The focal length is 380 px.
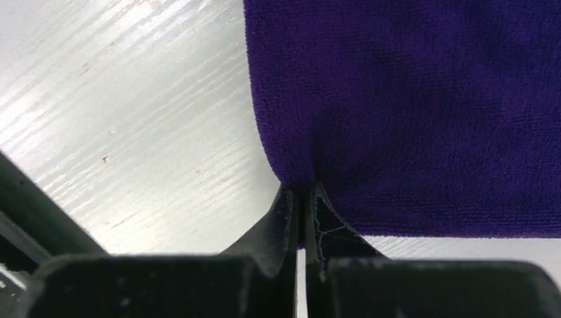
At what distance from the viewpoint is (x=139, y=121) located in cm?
14.7

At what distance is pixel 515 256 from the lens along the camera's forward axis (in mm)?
163

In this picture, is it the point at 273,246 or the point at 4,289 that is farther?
the point at 4,289

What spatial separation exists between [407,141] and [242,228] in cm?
7.8

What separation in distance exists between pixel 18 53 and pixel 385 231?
15.1cm

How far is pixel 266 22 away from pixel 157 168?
0.07 meters

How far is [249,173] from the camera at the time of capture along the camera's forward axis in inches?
6.02

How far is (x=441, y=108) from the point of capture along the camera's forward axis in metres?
0.13

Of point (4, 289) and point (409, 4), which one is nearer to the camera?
point (409, 4)

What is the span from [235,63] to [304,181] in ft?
0.16

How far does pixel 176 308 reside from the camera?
3.3 centimetres

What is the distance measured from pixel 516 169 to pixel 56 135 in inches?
6.98

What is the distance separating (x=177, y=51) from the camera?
135 millimetres

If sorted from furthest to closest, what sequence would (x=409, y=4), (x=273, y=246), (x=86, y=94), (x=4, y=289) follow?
(x=4, y=289), (x=86, y=94), (x=409, y=4), (x=273, y=246)

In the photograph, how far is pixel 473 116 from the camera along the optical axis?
129 mm

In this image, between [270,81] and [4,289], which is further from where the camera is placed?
[4,289]

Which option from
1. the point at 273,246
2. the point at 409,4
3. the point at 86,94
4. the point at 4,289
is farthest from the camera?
the point at 4,289

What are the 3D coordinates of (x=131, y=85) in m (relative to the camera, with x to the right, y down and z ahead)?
(-0.055, -0.027, 0.141)

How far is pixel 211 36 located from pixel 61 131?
0.07 metres

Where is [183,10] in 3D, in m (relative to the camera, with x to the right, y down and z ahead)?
(-0.033, -0.051, 0.129)

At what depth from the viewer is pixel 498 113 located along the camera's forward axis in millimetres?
128

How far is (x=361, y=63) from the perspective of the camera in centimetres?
12.5

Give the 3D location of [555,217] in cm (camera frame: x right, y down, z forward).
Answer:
(10.7, 2.3, 13.8)
